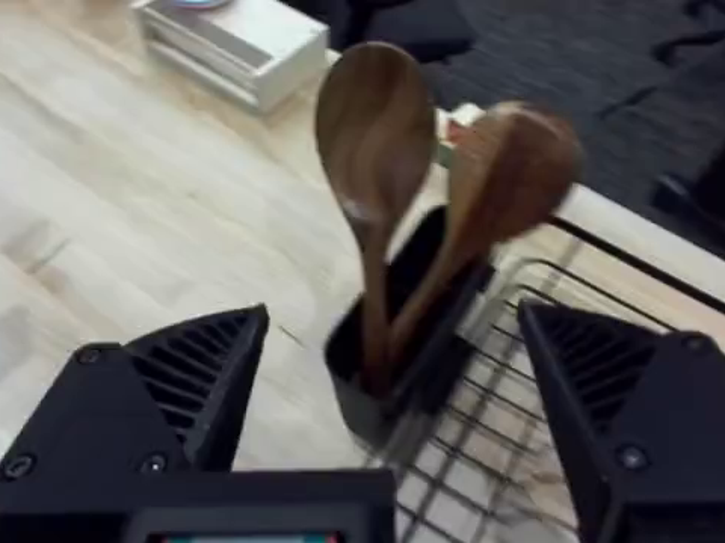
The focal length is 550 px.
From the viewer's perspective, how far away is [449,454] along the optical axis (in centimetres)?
41.6

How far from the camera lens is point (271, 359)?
17.81 inches

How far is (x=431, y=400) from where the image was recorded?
418 mm

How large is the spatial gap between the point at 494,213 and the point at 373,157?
75mm

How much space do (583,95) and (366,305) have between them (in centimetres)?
193.8

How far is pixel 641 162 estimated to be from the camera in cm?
179.5

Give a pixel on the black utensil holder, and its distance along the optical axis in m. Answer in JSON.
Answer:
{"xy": [402, 340], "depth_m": 0.359}

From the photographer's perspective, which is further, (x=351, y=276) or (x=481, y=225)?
(x=351, y=276)

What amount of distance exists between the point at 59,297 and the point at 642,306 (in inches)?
20.09

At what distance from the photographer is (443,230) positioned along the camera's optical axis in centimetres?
39.6

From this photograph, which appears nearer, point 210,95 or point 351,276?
point 351,276

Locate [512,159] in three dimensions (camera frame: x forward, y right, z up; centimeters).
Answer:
(29.3, 8.1, 6.1)

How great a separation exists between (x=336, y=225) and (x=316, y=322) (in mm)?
104

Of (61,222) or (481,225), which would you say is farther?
(61,222)

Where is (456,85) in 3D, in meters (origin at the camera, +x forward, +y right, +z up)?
(1.964, 0.340, 0.672)

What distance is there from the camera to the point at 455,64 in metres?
2.03

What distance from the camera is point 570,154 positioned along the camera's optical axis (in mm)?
289

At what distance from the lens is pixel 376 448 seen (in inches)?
15.96
